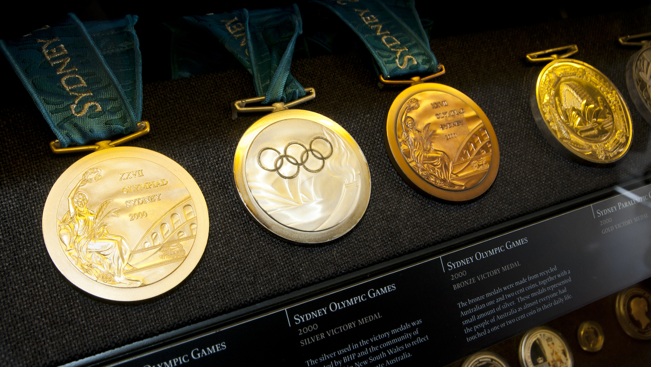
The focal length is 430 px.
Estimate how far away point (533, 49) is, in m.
0.26
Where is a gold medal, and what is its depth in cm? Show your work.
Location: (126, 223)
Edges: (42, 222), (208, 226)
Size in the image = sqrt((208 - 42)^2 + (226 - 222)^2) = 166 px
Physical size: about 6.8 cm
Distance = focal length * physical size / size in the image = 430 * 6.8 / 166 = 17.6 cm
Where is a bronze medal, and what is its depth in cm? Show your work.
Location: (442, 142)
Edges: (400, 93), (484, 192)
Size in the image = sqrt((484 - 400)^2 + (192 - 93)^2) = 130 px
Physical size: about 6.6 cm
Distance = focal length * physical size / size in the image = 430 * 6.6 / 130 = 21.8 cm
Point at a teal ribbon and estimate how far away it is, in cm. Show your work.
Location: (260, 47)
Edges: (228, 13), (304, 93)
Size in the image = sqrt((304 - 228)^2 + (93 - 13)^2) = 110 px
Physical size: about 5.5 cm
Distance = focal length * physical size / size in the image = 430 * 5.5 / 110 = 21.5 cm
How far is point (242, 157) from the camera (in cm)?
19.4
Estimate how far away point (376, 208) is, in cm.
20.9
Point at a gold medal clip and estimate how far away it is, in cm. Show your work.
Location: (103, 143)
Edges: (53, 152), (148, 131)
Size in the image = sqrt((148 - 53)^2 + (152 - 131)^2) = 97 px
Physical size: about 4.2 cm
Distance = focal length * physical size / size in the image = 430 * 4.2 / 97 = 18.6 cm
